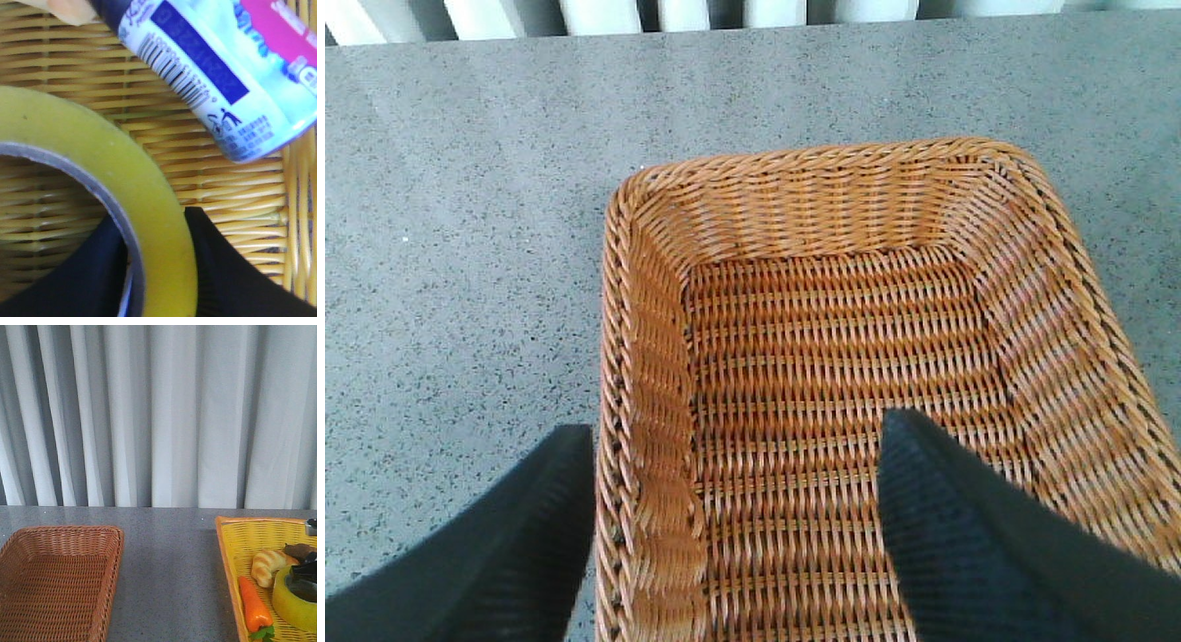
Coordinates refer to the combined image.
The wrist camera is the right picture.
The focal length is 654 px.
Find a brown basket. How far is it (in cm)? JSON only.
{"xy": [820, 161], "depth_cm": 37.5}
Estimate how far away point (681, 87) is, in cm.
51.0
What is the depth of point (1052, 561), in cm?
7.1
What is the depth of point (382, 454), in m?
0.351
